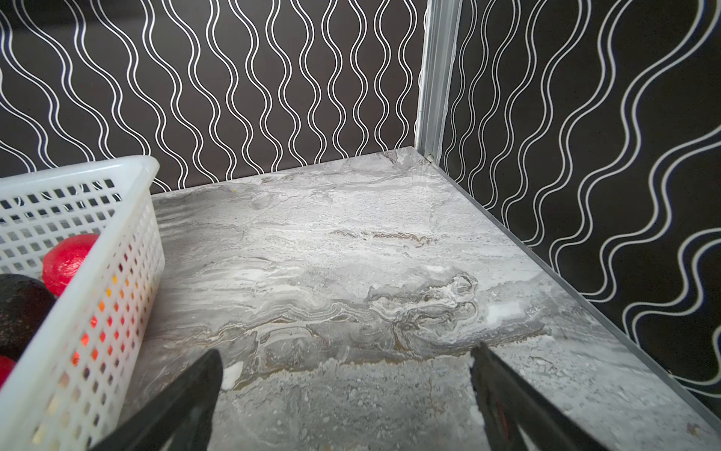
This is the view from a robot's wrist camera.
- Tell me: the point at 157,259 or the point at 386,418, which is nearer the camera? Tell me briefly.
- Looks like the point at 386,418.
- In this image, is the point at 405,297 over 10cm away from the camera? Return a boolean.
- true
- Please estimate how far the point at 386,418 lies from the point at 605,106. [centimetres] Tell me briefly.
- Roughly 29.6cm in a straight line.
